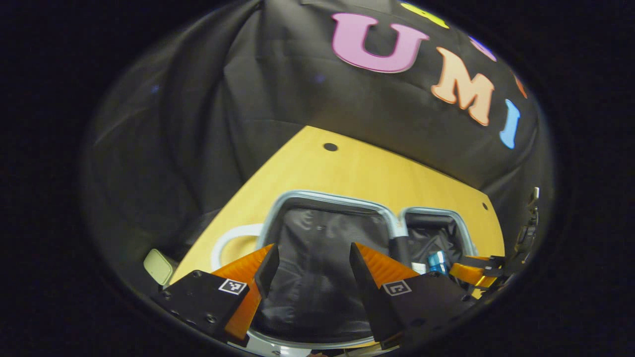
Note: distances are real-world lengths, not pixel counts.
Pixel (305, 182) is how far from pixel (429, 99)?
around 545mm
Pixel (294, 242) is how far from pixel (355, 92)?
around 548mm
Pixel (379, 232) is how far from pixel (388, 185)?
around 239mm
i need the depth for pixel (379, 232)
around 263mm
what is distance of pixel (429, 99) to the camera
around 382mm
